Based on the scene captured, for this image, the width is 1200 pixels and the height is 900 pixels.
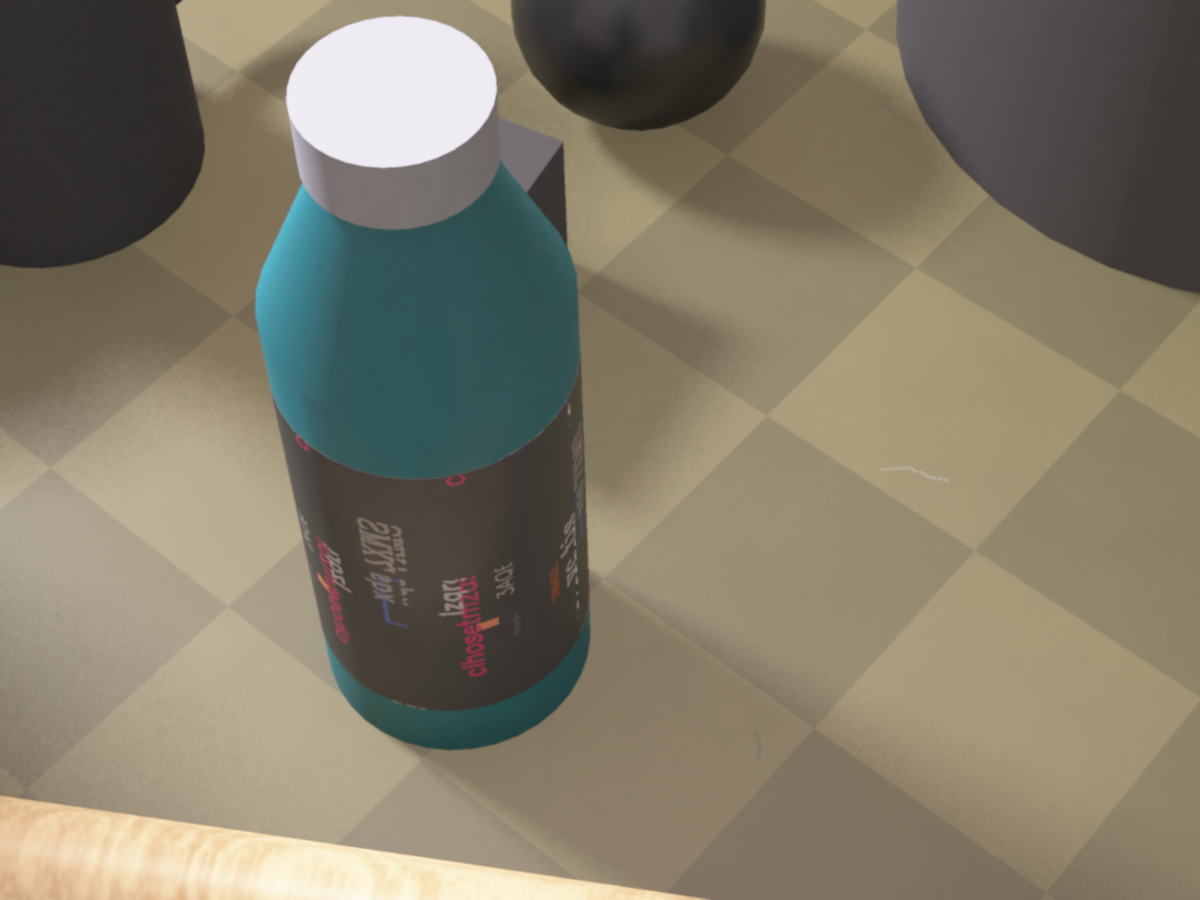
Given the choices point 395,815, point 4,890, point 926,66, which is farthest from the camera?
point 926,66

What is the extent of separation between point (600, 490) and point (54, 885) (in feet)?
0.449

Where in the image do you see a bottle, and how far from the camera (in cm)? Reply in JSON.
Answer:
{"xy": [428, 392], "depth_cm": 35.0}

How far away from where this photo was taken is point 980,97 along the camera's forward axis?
1.636ft

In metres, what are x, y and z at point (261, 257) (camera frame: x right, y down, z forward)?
(-0.074, -0.042, 0.509)

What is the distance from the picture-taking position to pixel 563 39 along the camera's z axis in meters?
0.493

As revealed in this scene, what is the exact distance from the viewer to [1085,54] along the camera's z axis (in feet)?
1.514

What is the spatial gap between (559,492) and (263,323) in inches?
2.33

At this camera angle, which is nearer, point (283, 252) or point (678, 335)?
point (283, 252)

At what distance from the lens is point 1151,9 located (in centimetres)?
44.2

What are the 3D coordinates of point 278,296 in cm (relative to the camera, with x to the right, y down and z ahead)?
(-4.9, -2.4, 35.6)

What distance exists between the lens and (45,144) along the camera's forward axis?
0.478 m

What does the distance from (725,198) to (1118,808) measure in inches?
6.53

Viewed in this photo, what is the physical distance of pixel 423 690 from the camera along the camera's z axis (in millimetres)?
418

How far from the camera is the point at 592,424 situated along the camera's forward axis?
0.480 metres

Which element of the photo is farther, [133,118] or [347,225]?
[133,118]

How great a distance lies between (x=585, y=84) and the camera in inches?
19.61

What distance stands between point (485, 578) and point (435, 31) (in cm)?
9.8
